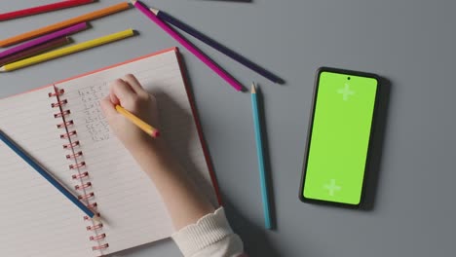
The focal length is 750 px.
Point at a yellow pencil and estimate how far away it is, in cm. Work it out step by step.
Position in the image: (138, 122)
Endpoints: (116, 106), (158, 135)
Apparent size = sqrt((158 - 116)**2 + (135 - 106)**2) = 51 px
True size ~ 5.6 cm
Depth = focal length * true size / apparent size = 750 * 5.6 / 51 = 82.4 cm
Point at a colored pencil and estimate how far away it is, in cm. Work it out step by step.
Position in the image: (261, 156)
Endpoints: (253, 84), (269, 228)
Apparent size = sqrt((269 - 253)**2 + (228 - 84)**2) = 145 px
True size ~ 17.6 cm
Depth = focal length * true size / apparent size = 750 * 17.6 / 145 = 91.0 cm
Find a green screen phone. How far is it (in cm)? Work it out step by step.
Position in the image: (339, 136)
Endpoints: (328, 201), (349, 71)
Apparent size = sqrt((349 - 328)**2 + (201 - 71)**2) = 132 px
True size ~ 16.1 cm
Depth = focal length * true size / apparent size = 750 * 16.1 / 132 = 91.5 cm
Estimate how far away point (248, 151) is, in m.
0.92
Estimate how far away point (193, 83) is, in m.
0.92
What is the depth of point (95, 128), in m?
0.92
